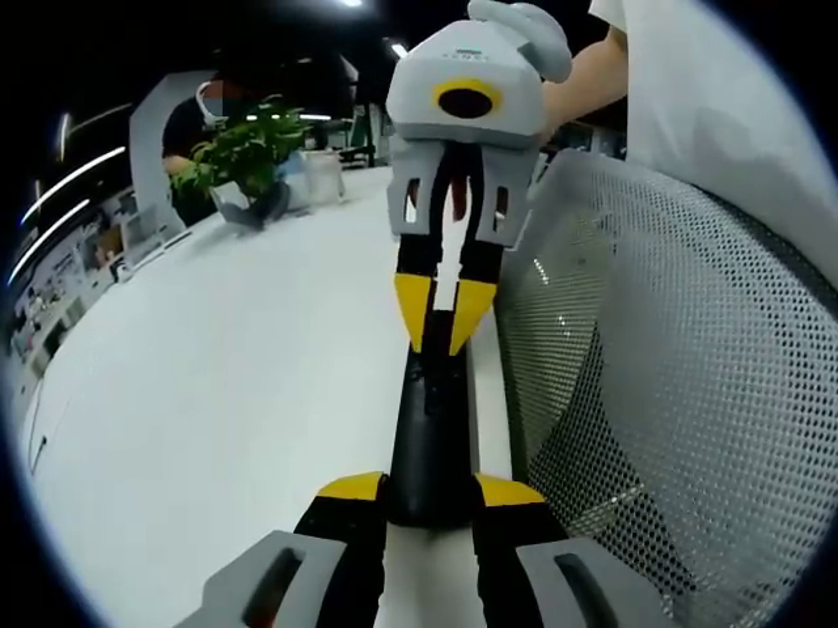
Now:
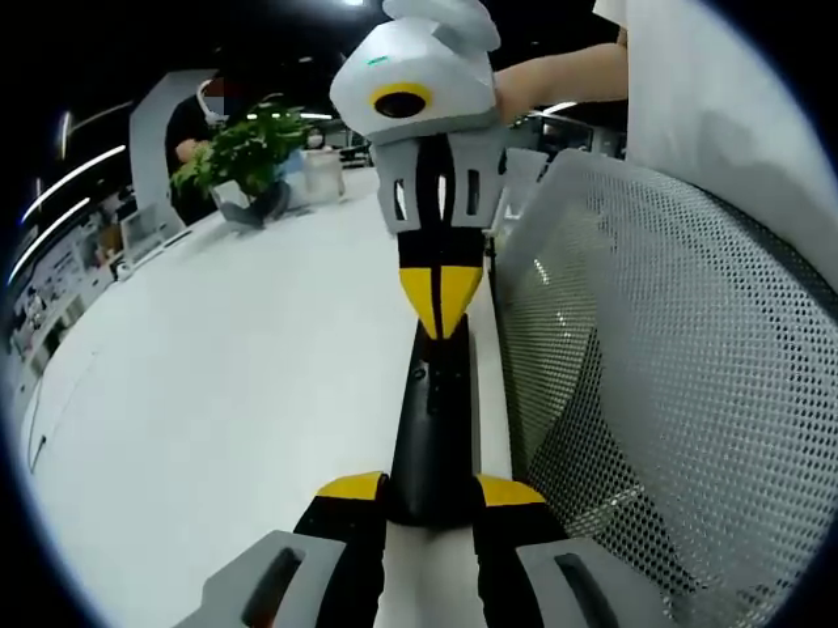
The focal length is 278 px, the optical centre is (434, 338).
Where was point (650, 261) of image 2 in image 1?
[649, 259]
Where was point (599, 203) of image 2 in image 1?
[597, 202]
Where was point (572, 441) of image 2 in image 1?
[572, 439]
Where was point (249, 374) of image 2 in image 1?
[249, 375]
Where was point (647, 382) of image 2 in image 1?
[647, 381]
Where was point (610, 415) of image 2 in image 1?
[611, 414]
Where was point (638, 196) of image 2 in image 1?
[637, 195]
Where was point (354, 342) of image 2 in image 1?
[353, 342]
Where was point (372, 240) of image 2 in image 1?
[371, 241]
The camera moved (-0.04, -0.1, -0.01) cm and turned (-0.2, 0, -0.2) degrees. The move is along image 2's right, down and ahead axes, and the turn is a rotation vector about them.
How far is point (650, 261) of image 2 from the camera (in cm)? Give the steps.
Same point in image 1: (649, 259)
Lens distortion: too large to triangulate
Estimated depth ≈ 13.2 cm
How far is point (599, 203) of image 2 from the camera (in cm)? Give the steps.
Same point in image 1: (597, 202)
Lens distortion: too large to triangulate
Estimated depth ≈ 17.2 cm
